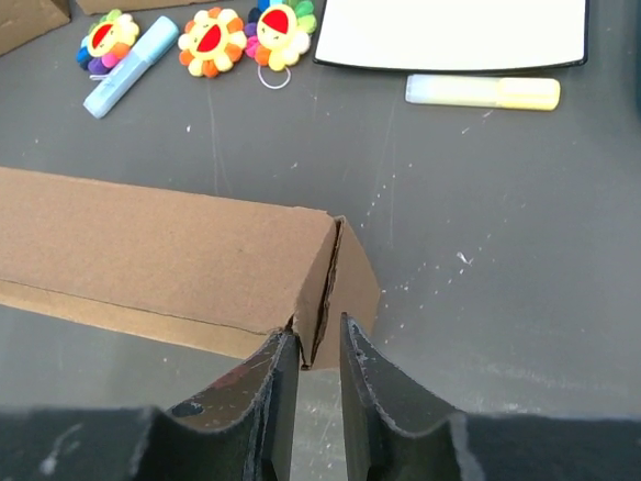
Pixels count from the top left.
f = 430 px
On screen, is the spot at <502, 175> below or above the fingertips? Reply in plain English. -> The spot at <502, 175> appears above the fingertips in the photo.
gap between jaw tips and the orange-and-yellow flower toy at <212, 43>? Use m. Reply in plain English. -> Straight-line range from the fingertips to the orange-and-yellow flower toy at <212, 43>: 0.346 m.
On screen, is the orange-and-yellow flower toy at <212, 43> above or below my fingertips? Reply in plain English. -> In the shot, the orange-and-yellow flower toy at <212, 43> is above the fingertips.
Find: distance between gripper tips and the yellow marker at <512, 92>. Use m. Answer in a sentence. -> The Euclidean distance from the gripper fingertips to the yellow marker at <512, 92> is 0.280 m.
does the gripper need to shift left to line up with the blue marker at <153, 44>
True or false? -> true
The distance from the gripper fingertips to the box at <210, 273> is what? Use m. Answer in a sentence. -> The distance separating the box at <210, 273> from the fingertips is 0.048 m.
